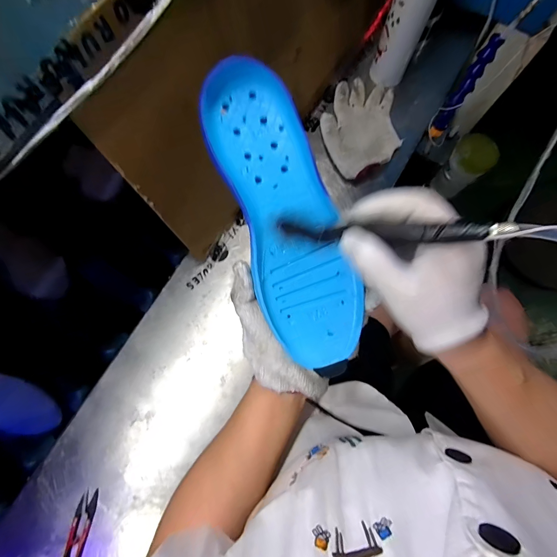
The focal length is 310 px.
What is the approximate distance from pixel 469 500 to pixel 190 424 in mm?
378

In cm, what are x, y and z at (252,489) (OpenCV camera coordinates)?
(-2.4, 19.2, 28.2)

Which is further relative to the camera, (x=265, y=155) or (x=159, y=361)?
(x=159, y=361)

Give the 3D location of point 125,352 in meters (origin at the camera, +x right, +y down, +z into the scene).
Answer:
(-0.235, 0.114, 0.474)

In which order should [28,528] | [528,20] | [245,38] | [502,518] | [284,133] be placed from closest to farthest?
1. [502,518]
2. [284,133]
3. [245,38]
4. [28,528]
5. [528,20]

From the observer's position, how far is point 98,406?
459 mm

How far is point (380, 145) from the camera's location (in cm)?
53.1

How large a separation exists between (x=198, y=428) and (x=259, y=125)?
1.358 ft

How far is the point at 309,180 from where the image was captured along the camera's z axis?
0.850 ft

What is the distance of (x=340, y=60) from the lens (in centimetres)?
55.9

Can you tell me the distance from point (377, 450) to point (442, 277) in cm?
14.7

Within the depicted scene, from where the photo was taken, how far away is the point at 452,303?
194 mm

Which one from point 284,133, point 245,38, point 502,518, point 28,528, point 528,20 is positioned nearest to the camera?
point 502,518

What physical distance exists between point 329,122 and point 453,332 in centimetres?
47.3

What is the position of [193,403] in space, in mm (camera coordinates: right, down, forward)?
(-127, 187, 463)

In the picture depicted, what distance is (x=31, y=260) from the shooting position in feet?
1.534

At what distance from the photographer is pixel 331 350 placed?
0.271 meters

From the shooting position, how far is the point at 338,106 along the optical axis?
56.7cm

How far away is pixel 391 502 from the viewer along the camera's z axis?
199 millimetres

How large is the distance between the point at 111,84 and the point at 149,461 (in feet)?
1.524

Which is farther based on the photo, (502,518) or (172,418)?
(172,418)

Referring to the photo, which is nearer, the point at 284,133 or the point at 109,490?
the point at 284,133

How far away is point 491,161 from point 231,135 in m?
0.582
